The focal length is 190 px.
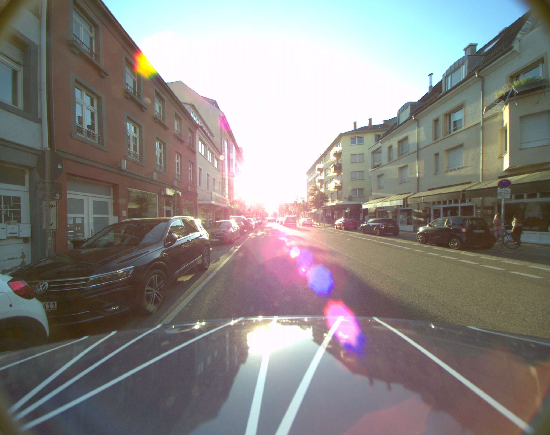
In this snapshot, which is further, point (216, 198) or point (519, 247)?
point (216, 198)

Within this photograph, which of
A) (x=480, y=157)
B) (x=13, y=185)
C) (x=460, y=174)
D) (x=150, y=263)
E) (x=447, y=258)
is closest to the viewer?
(x=150, y=263)

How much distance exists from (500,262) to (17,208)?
15659 mm

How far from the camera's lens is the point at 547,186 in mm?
8385

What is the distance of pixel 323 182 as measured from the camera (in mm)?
46982

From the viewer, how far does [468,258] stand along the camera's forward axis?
25.1 feet

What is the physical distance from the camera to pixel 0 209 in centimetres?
527

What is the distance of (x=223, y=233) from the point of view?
11377 mm

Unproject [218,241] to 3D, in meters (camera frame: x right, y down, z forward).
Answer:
(-3.30, 1.27, 11.07)

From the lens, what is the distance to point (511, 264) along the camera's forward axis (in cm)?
692

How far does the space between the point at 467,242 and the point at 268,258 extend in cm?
888

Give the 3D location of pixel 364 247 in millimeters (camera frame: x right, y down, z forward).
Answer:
(4610, 1463, 10039)

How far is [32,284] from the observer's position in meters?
2.46

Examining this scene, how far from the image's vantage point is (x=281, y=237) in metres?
15.2

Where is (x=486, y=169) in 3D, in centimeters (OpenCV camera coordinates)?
(1292, -307, 1184)

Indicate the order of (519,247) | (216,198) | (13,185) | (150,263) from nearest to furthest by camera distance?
(150,263) → (13,185) → (519,247) → (216,198)

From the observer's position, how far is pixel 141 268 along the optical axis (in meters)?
3.16

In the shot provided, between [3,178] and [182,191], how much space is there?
9316 millimetres

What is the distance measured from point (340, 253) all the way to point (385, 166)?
18.3 meters

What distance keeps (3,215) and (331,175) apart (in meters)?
41.8

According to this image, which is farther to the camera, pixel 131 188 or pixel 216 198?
pixel 216 198

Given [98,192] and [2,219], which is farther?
[98,192]

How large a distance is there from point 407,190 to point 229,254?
18.2 m
